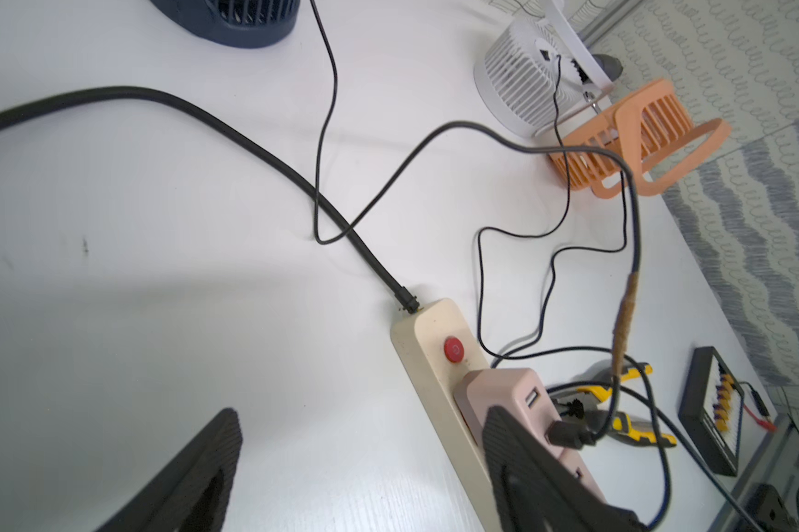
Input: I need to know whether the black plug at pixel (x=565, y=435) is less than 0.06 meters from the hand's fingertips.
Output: No.
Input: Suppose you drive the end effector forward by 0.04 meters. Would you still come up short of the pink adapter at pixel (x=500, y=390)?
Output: Yes.
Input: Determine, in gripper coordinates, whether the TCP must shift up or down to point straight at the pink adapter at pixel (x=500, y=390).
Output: down
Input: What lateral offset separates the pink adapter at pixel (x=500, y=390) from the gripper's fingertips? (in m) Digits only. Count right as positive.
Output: 0.076
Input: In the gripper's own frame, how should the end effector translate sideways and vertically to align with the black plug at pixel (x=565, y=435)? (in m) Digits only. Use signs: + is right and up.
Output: 0.100, -0.059
